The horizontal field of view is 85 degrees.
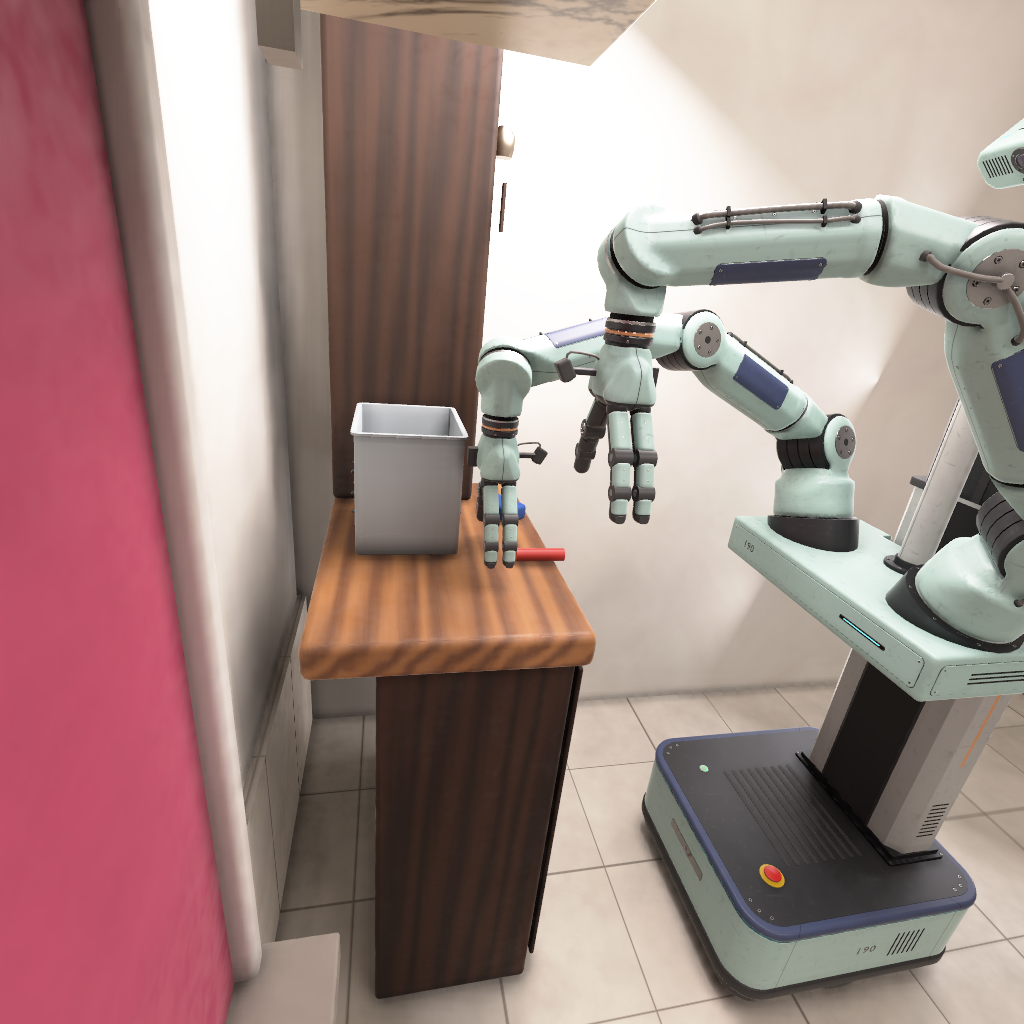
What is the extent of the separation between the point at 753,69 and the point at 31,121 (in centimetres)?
152.7

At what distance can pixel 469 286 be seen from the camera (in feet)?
3.536

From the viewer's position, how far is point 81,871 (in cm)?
31.6

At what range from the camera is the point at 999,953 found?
1.281m

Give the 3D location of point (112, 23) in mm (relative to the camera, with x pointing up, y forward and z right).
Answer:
(276, 315, -226)

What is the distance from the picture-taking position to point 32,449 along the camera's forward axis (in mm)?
268

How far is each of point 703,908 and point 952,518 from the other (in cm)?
94.3

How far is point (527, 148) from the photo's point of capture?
1.251m

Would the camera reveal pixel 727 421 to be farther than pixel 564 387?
Yes

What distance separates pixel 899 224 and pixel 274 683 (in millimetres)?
1314

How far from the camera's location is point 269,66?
43.55 inches

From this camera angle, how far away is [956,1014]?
1159mm

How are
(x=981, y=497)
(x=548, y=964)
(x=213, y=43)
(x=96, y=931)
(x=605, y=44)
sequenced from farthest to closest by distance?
(x=548, y=964)
(x=981, y=497)
(x=213, y=43)
(x=605, y=44)
(x=96, y=931)

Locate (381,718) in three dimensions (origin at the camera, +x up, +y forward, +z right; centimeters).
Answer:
(-30.3, 81.8, -19.2)

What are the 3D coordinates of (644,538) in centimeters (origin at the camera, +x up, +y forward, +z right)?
(-8.2, 172.3, 41.0)

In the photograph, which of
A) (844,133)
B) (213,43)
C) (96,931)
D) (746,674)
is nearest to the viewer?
(96,931)

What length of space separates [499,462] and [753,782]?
1.057 metres

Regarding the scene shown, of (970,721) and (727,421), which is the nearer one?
(970,721)

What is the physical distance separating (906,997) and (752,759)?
1.690 feet

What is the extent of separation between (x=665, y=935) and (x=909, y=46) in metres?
2.145

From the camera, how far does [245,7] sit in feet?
3.104

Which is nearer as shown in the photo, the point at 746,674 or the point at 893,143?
the point at 893,143

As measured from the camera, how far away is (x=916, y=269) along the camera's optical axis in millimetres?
579
